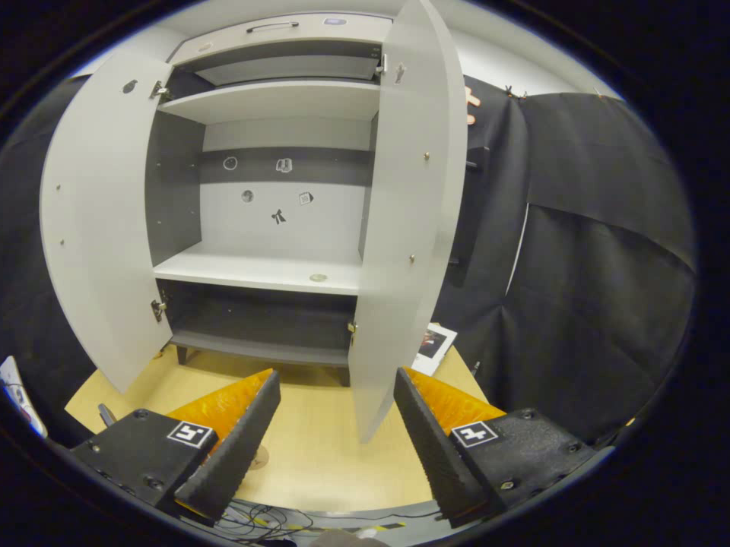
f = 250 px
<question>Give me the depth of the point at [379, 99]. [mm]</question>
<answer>373 millimetres</answer>
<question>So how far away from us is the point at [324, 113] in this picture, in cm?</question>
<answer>48.6 centimetres</answer>
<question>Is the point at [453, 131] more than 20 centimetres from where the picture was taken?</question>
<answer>no</answer>
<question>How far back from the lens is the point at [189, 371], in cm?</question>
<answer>53.0 centimetres</answer>
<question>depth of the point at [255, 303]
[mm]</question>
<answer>729 millimetres</answer>
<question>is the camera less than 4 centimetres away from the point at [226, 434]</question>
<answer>no</answer>
